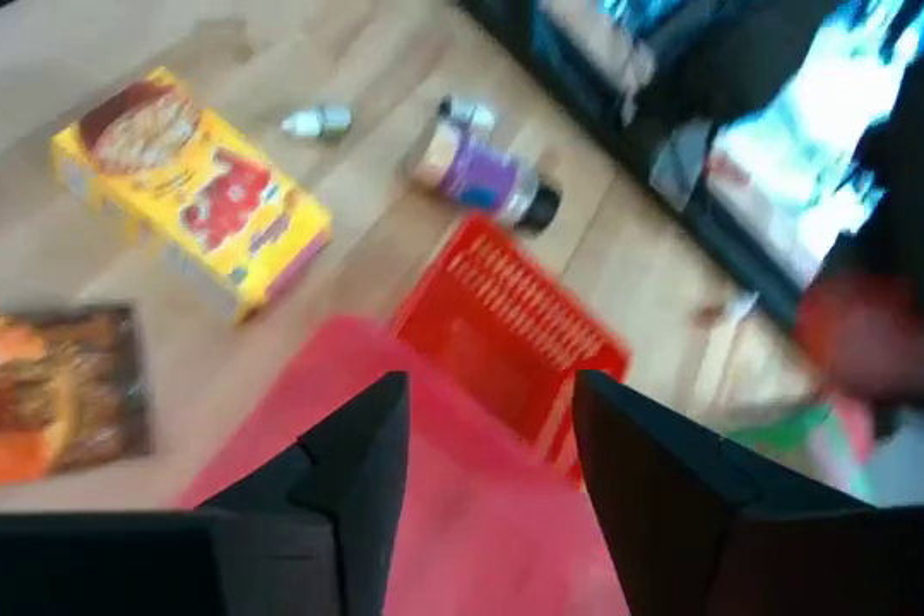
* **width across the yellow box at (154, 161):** 3.0 in.
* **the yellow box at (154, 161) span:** 4.8 in.
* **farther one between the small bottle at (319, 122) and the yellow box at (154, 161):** The small bottle.
